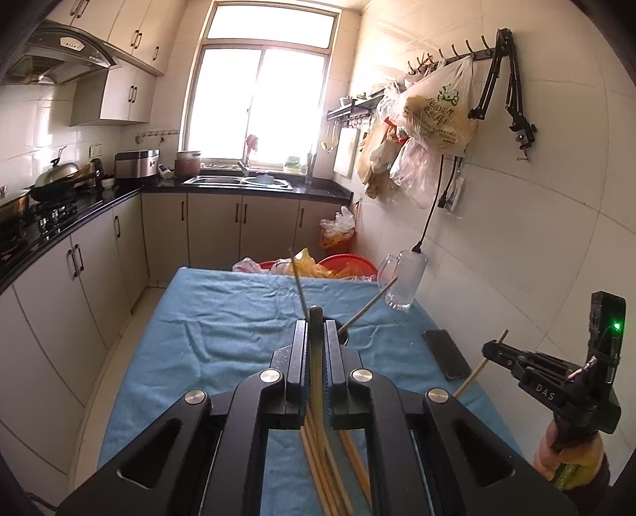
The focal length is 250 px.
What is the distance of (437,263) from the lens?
0.78 metres

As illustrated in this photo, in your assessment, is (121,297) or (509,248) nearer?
(509,248)

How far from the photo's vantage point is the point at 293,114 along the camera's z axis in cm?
180.7

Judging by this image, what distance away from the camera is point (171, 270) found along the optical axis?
5.193 feet

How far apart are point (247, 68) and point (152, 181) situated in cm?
124.9

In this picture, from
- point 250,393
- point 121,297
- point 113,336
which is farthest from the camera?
point 121,297

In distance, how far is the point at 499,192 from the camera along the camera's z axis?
0.51 metres

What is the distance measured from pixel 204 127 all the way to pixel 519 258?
2260 millimetres

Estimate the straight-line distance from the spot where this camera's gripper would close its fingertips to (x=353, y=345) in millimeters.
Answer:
400

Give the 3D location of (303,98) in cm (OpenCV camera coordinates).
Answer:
(-11.1, -143.0, 174.8)

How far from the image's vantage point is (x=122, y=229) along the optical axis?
1.10m

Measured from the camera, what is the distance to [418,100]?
53.9 centimetres

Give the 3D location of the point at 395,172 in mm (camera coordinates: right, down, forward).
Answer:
(283, -330, 802)

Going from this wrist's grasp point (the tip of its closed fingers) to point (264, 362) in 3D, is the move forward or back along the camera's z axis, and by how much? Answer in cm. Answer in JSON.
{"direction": "forward", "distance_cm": 28.6}

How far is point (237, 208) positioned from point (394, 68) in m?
1.30

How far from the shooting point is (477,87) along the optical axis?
0.49 m

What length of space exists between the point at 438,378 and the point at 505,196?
1.625 ft

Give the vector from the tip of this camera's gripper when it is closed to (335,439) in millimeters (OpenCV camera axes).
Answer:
(29, 229, 168)

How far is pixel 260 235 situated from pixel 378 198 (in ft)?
2.65

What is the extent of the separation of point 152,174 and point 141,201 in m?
0.20

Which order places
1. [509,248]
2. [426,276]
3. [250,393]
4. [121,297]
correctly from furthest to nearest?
[121,297], [426,276], [509,248], [250,393]

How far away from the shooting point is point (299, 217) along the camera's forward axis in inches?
62.54

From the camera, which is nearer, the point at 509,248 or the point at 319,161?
the point at 509,248

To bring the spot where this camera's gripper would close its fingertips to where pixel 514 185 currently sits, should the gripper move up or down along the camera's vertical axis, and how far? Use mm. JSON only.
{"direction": "up", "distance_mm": 241}

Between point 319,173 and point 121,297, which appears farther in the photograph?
point 319,173

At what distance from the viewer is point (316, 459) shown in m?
0.26

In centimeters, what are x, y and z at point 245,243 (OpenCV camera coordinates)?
(-48.1, -14.4, 159.9)
